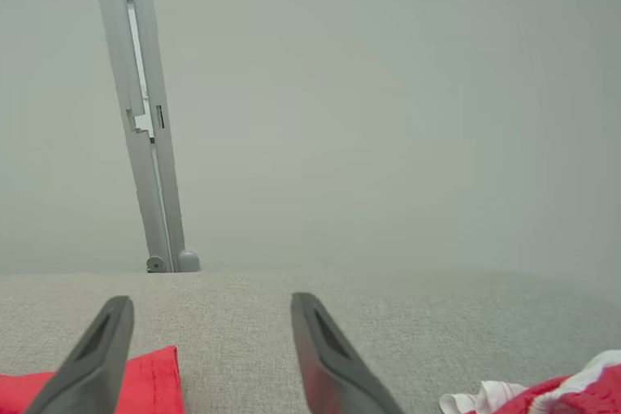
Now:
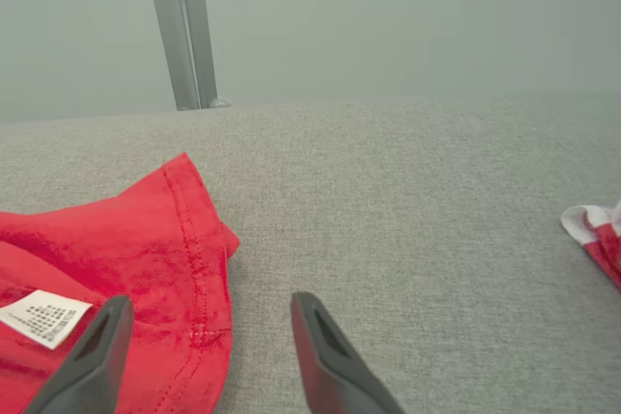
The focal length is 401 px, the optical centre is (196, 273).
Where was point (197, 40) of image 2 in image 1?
[168, 204]
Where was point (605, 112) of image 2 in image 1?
[486, 296]
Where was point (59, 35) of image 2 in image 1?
[50, 194]
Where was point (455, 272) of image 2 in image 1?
out of view
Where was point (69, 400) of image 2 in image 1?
on the gripper
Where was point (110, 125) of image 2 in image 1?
[83, 289]
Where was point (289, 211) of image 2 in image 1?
[224, 388]
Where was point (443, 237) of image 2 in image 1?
out of view
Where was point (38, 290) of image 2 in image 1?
out of view
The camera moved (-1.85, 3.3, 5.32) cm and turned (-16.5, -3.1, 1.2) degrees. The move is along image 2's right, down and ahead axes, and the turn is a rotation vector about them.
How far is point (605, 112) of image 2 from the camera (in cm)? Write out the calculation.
Same point in image 1: (486, 296)
Lens distortion: too large to triangulate
Estimated depth: about 27.6 cm
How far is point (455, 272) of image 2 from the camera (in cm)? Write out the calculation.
Same point in image 1: out of view, so can't triangulate
Estimated depth: about 18.6 cm
